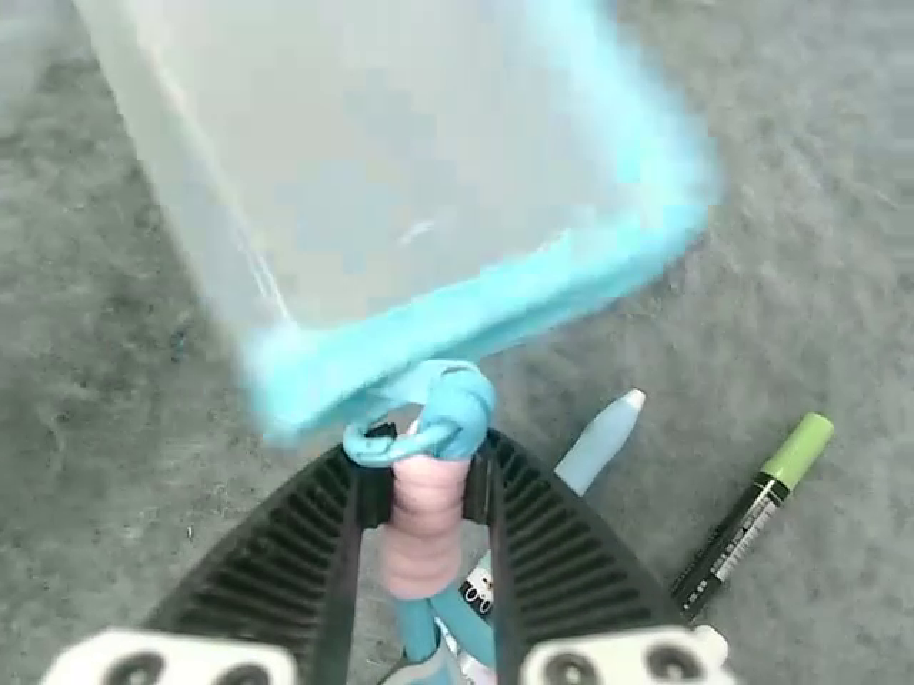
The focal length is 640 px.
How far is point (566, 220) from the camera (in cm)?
20.1
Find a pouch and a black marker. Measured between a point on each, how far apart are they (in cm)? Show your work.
Pouch: at (386, 173), depth ≈ 19.2 cm
Black marker: at (756, 505), depth ≈ 19.4 cm
Gap across the image ≈ 14.9 cm
Depth gap = 19.4 - 19.2 = 0.2 cm
Straight-line distance = sqrt(gap across the image^2 + depth gap^2) = sqrt(14.9^2 + 0.2^2) = 14.9 cm
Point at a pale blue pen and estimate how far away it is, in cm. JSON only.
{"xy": [600, 440], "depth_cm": 18.9}
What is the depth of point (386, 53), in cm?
19.8
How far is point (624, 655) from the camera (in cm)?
7.7
